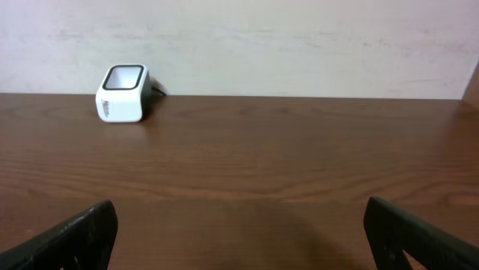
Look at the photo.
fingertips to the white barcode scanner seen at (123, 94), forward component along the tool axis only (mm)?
374 millimetres more.

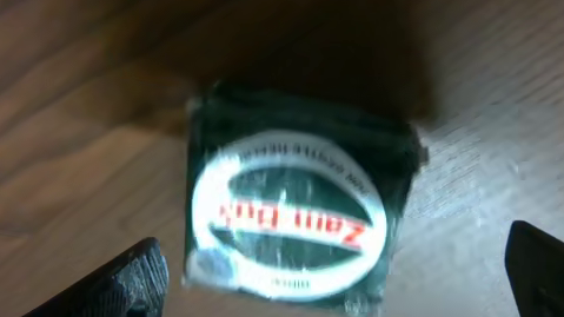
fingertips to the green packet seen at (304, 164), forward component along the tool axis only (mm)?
16 millimetres more.

